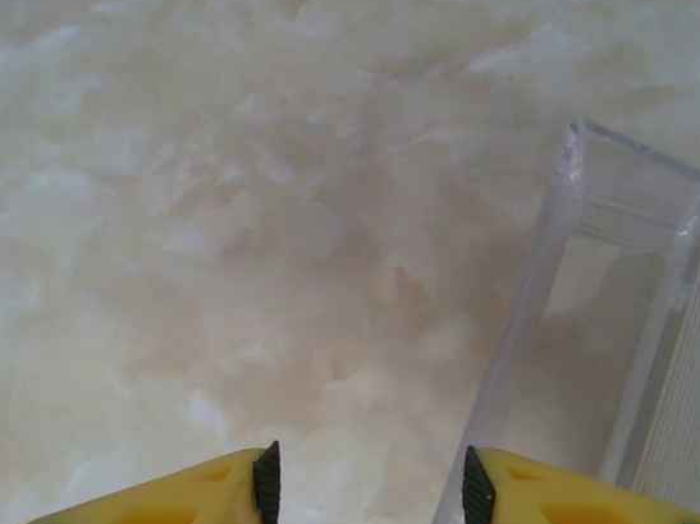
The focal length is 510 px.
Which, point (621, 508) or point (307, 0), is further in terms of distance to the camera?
point (307, 0)

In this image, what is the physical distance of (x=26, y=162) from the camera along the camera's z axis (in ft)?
0.578

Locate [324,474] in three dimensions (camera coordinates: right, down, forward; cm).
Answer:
(-0.8, 6.6, 15.4)

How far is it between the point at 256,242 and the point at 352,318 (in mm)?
40

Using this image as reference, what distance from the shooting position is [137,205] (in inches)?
6.72

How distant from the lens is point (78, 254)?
0.170m

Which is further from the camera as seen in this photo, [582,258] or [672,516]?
[582,258]

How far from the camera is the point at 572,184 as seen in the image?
0.528 feet

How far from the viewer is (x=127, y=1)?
0.182m

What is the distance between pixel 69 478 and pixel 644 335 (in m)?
0.187

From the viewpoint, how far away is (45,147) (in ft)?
0.579

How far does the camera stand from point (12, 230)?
0.173 m

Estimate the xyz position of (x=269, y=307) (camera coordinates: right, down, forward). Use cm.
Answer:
(-2.6, 1.5, 16.2)

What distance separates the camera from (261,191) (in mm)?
168

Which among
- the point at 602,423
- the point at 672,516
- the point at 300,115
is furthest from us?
the point at 300,115

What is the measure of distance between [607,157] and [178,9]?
0.154m

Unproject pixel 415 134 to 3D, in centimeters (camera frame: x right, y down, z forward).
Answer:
(2.2, -4.2, 16.7)

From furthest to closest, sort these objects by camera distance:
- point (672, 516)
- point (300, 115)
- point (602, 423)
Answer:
point (300, 115) > point (602, 423) > point (672, 516)

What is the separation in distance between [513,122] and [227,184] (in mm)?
97

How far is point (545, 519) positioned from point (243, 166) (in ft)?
0.455

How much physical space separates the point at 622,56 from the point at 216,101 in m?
0.137

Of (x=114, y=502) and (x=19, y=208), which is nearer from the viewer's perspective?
(x=114, y=502)

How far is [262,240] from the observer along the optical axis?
166 millimetres
